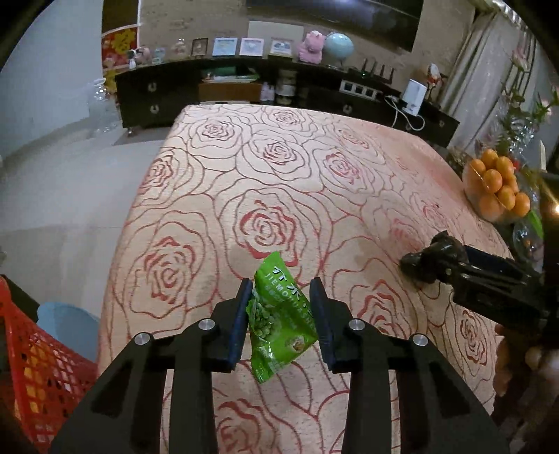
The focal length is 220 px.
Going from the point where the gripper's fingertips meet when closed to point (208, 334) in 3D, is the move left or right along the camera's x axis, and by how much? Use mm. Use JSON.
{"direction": "left", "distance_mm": 26}

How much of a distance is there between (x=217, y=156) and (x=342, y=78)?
110.0 centimetres

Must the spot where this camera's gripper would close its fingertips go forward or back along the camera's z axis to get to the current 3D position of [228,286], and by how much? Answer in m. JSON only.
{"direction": "forward", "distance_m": 0.033}

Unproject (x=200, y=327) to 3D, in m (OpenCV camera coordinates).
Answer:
(-0.031, 0.037, 0.075)

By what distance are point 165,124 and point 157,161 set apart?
120.4cm

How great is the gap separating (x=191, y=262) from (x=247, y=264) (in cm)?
4.8

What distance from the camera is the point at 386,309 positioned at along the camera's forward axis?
16.8 cm

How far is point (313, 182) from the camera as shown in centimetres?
26.4

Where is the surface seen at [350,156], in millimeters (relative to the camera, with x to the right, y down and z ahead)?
(118, -127, 330)

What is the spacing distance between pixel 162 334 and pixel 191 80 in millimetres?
1222

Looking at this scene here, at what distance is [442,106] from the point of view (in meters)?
1.236

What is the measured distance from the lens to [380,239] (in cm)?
22.0

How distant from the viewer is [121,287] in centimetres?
14.2

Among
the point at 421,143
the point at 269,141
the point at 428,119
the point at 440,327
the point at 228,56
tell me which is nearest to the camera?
the point at 440,327

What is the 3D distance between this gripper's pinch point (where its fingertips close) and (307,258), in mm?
67

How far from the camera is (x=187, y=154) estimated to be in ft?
0.876

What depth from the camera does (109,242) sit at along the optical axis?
58.6 cm

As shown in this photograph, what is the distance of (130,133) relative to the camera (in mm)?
1006

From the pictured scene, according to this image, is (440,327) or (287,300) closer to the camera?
(287,300)

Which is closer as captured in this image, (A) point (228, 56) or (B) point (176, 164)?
(B) point (176, 164)

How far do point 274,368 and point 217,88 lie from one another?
1275 millimetres

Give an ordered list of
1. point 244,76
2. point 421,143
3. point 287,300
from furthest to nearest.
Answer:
point 244,76, point 421,143, point 287,300

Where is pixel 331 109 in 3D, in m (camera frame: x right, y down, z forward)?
(0.293, -0.690, 1.050)

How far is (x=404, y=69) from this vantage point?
1.178 m

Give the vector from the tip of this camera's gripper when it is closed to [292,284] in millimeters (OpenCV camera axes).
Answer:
(7, -7, -16)

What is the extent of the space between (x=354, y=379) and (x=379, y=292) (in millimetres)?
140

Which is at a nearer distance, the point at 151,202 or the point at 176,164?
the point at 151,202
